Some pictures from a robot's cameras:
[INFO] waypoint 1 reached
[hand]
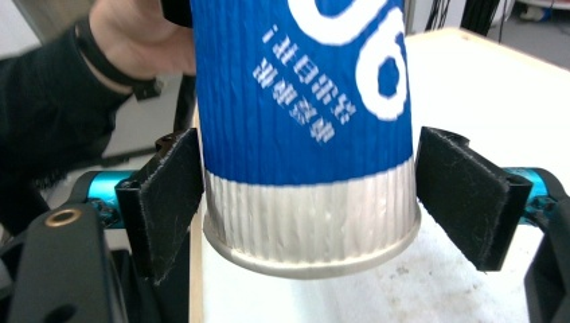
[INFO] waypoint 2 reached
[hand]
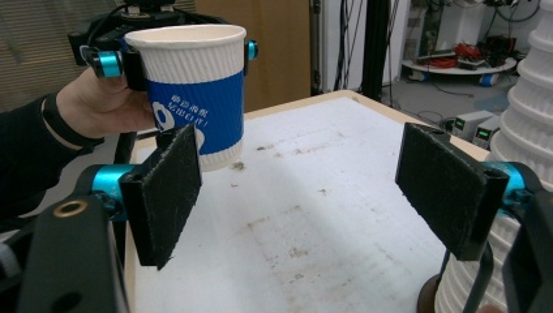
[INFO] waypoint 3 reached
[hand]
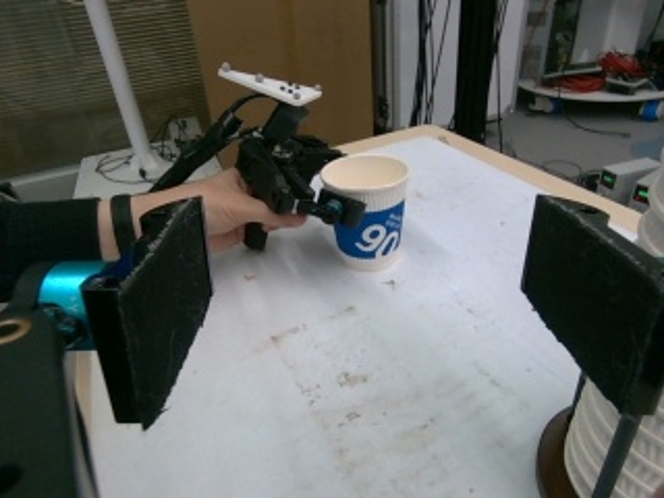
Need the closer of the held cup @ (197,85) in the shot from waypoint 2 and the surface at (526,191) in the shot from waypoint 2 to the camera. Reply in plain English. Of the held cup @ (197,85) in the shot from waypoint 2 and the surface at (526,191) in the shot from waypoint 2, the one in front from the camera's view is the surface at (526,191) in the shot from waypoint 2.
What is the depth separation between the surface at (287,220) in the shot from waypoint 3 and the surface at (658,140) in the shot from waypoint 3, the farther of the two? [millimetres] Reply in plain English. The extra depth of the surface at (658,140) in the shot from waypoint 3 over the surface at (287,220) in the shot from waypoint 3 is 1959 millimeters.
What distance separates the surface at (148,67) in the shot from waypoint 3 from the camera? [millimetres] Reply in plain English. The image puts the surface at (148,67) in the shot from waypoint 3 at a depth of 2186 millimeters.
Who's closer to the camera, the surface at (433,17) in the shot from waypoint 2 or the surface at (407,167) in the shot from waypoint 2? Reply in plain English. Comparing the surface at (433,17) in the shot from waypoint 2 and the surface at (407,167) in the shot from waypoint 2, the smaller distance from the camera belongs to the surface at (407,167) in the shot from waypoint 2.
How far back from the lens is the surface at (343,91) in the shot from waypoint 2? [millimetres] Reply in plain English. Relative to the camera, the surface at (343,91) in the shot from waypoint 2 sits at a depth of 775 millimeters.
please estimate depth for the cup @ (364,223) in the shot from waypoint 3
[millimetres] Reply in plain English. The z-distance from the camera to the cup @ (364,223) in the shot from waypoint 3 is 395 millimeters.
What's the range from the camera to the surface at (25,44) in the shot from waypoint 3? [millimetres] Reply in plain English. The camera depth at the surface at (25,44) in the shot from waypoint 3 is 1918 millimeters.
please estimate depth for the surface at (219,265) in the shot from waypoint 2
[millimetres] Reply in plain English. From the lens, the surface at (219,265) in the shot from waypoint 2 is about 316 millimeters away.
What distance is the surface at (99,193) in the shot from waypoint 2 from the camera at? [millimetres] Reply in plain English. Looking through the camera, the surface at (99,193) in the shot from waypoint 2 is about 78 millimeters away.
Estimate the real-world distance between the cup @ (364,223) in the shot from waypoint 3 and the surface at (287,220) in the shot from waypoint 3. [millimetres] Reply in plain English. The segment joining the cup @ (364,223) in the shot from waypoint 3 and the surface at (287,220) in the shot from waypoint 3 has a length of 74 millimeters.
